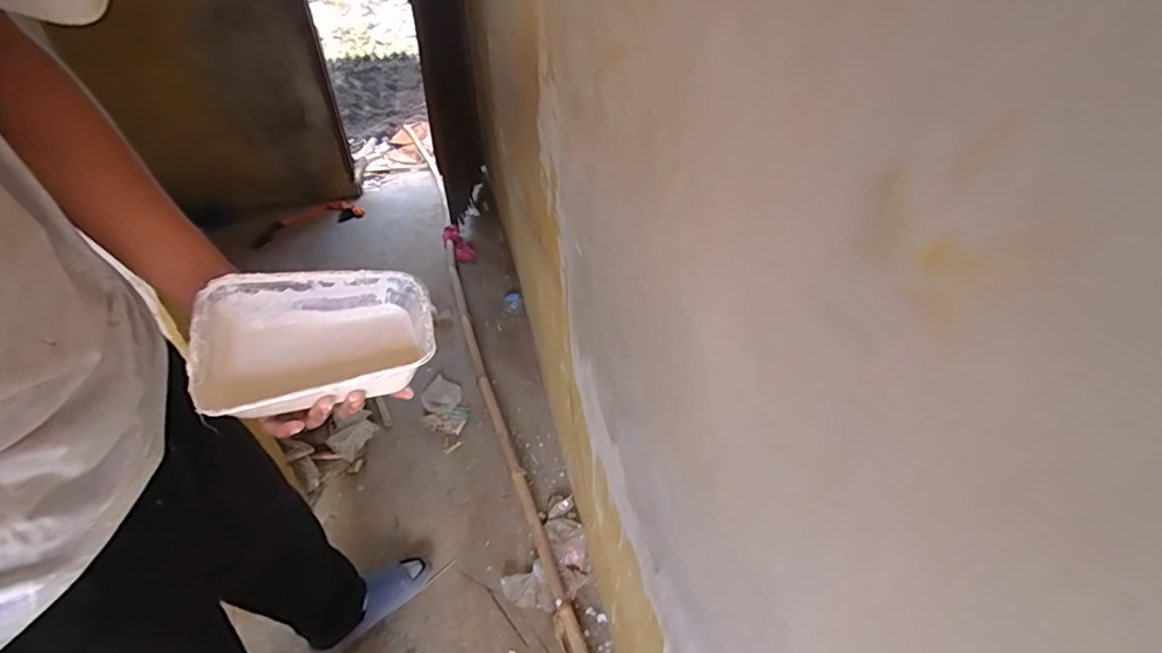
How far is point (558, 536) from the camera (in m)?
1.252
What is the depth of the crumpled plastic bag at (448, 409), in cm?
171.4
